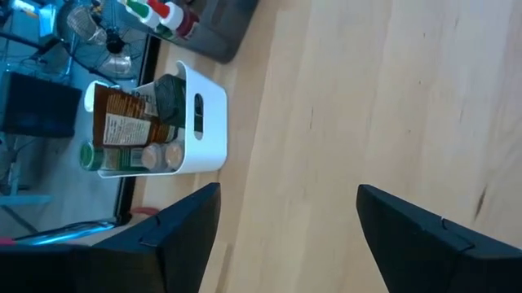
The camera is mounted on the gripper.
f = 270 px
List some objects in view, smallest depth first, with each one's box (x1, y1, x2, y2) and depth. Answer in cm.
red-capped bottle: [148, 0, 199, 40]; 31.6 cm
white plastic bin: [98, 61, 228, 178]; 33.0 cm
green-capped bottle: [79, 142, 147, 172]; 34.3 cm
brown food pouch: [93, 85, 175, 147]; 35.2 cm

